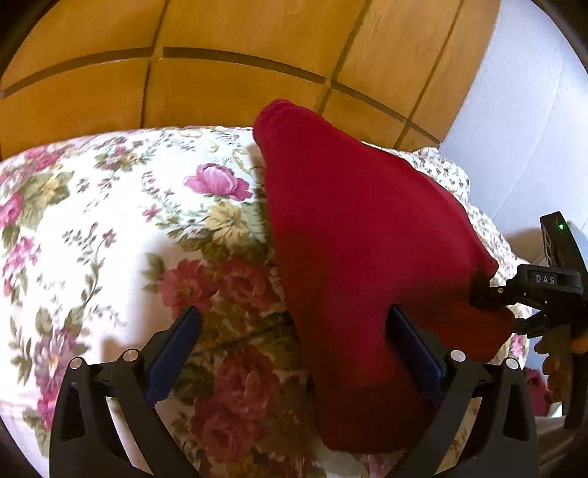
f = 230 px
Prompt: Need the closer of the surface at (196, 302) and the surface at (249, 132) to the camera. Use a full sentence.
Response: Of the surface at (196, 302) and the surface at (249, 132), the lower depth value goes to the surface at (196, 302).

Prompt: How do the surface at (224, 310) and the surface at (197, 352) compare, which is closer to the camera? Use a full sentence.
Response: Out of the surface at (224, 310) and the surface at (197, 352), closest to the camera is the surface at (197, 352).

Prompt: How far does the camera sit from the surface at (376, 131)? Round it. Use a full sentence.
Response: The surface at (376, 131) has a depth from the camera of 62 cm.

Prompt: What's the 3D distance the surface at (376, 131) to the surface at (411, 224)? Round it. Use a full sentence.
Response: The distance of the surface at (376, 131) from the surface at (411, 224) is about 63 cm.

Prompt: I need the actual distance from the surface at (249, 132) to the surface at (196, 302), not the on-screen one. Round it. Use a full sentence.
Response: The direct distance between the surface at (249, 132) and the surface at (196, 302) works out to 32 cm.

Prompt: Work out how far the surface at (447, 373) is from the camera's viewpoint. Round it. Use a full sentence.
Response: Relative to the camera, the surface at (447, 373) sits at a depth of 6 cm.

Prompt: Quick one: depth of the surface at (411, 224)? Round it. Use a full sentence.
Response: The photo places the surface at (411, 224) at a depth of 13 cm.

